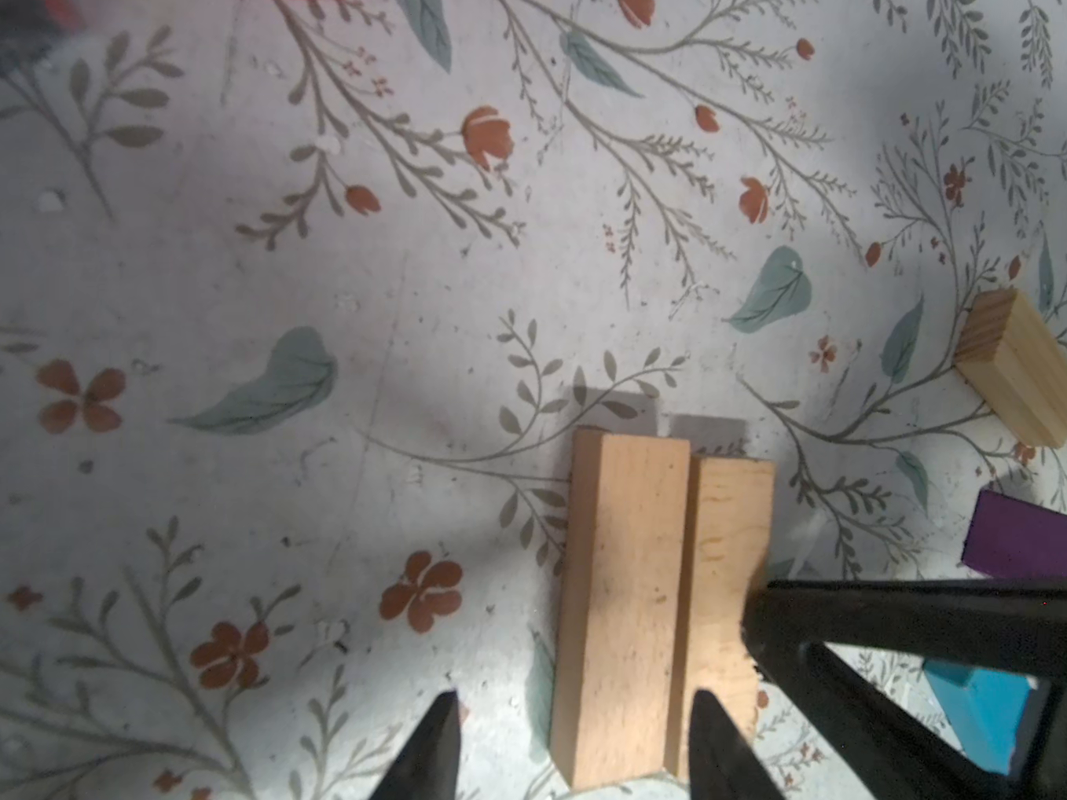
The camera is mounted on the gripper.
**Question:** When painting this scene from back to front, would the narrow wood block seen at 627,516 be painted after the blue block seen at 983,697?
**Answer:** Yes

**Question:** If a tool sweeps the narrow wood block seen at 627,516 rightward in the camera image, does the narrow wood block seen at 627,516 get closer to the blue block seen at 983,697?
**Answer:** Yes

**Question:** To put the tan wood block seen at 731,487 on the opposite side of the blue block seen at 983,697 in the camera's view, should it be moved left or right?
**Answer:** Right

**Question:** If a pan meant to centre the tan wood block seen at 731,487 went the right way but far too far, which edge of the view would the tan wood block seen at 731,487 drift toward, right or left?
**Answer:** Left

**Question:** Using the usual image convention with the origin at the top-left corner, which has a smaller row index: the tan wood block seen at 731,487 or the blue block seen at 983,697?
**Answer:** The tan wood block

